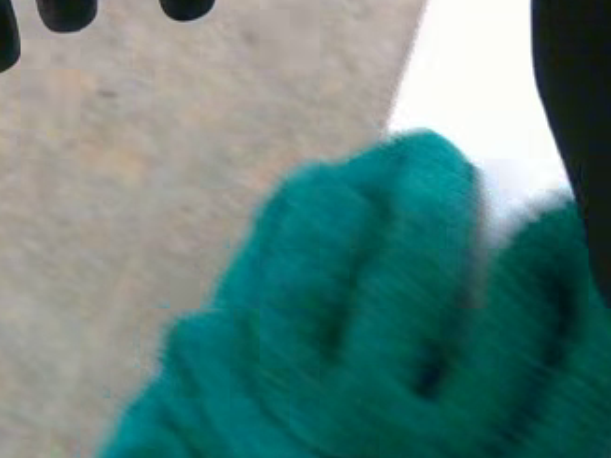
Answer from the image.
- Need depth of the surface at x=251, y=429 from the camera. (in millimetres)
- ~174mm
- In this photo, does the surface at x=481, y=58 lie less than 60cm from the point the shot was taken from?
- yep
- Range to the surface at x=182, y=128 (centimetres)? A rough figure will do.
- ~45cm
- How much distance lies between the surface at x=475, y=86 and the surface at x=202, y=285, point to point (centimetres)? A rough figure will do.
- ~20cm
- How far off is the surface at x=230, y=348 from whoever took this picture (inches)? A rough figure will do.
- ~7in
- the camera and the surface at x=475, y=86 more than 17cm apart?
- yep
